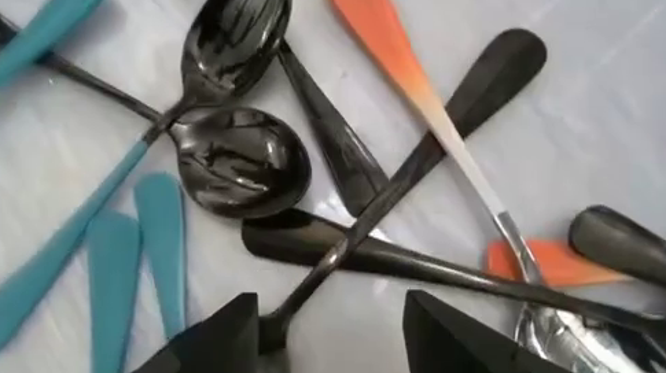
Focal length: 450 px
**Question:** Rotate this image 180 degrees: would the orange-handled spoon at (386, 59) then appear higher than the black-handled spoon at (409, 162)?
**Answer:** no

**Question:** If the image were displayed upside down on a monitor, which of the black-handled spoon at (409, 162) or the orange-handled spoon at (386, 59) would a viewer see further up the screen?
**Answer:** the black-handled spoon

